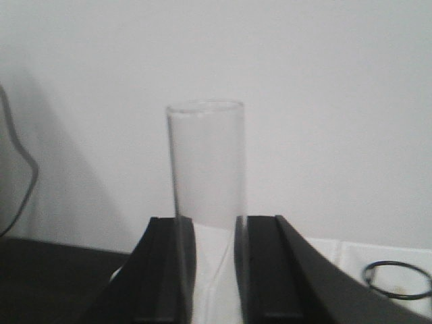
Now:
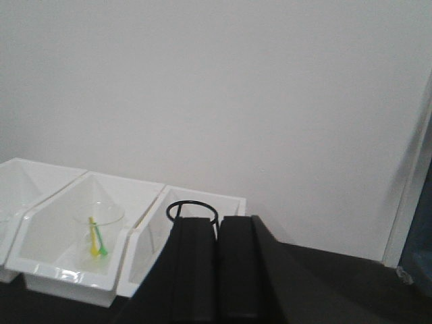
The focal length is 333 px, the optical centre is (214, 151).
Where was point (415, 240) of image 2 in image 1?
out of view
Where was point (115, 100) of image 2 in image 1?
[269, 160]
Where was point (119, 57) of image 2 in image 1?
[269, 118]
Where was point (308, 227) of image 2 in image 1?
out of view
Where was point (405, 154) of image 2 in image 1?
out of view
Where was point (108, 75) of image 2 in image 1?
[259, 137]
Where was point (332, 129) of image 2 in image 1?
out of view
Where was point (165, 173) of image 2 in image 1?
[331, 229]
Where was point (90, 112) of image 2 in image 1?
[244, 175]
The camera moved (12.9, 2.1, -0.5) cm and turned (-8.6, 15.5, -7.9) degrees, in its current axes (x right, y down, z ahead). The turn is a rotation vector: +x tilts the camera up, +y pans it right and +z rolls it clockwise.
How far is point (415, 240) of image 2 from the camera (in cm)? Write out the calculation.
Same point in image 1: out of view, so can't triangulate
Depth by eye ≈ 62.3 cm
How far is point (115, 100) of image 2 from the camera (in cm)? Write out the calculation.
Same point in image 1: (269, 160)
Lens distortion: small
With the camera's turn undone = (269, 160) rotated by (8.6, -15.5, 7.9) degrees = (180, 111)
Shift in x = 180 - 115 = 65 px
Pixels from centre = 180 - 214 = -34 px
Depth = (focal length * move right - pixels from centre * move ahead) / shift = (333 * 12.9 - (-34) * (-0.5)) / 65 = (4295.7 - 17) / 65 = 4278.7 / 65 = 65.8 cm
